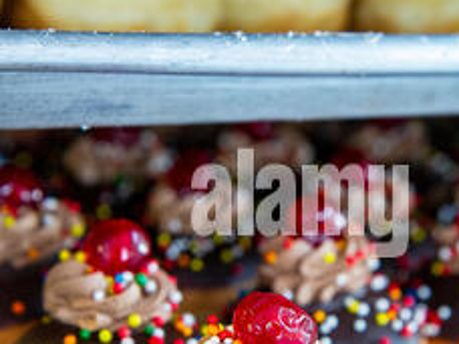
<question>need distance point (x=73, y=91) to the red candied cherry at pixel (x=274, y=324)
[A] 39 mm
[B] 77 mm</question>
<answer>B</answer>
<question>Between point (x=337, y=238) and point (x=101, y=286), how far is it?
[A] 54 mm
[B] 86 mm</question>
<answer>B</answer>
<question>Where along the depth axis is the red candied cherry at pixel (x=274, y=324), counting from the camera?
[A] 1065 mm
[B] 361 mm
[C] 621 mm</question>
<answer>B</answer>
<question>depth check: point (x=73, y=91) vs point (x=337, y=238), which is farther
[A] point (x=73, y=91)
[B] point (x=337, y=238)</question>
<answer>B</answer>
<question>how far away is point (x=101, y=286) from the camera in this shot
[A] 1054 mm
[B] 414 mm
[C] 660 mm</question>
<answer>B</answer>
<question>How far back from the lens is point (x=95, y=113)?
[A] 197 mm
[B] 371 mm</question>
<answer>B</answer>
